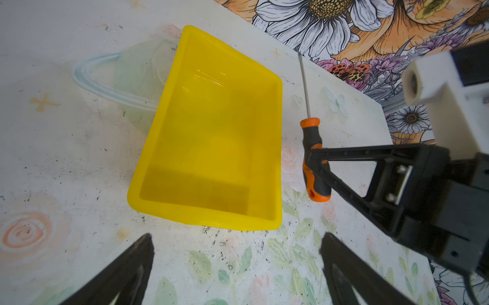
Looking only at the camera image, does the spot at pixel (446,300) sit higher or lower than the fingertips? Lower.
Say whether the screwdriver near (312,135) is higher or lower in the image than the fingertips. Higher.
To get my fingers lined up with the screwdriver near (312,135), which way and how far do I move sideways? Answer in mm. Right by 78 mm.
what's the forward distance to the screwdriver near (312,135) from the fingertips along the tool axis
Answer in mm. 101 mm.
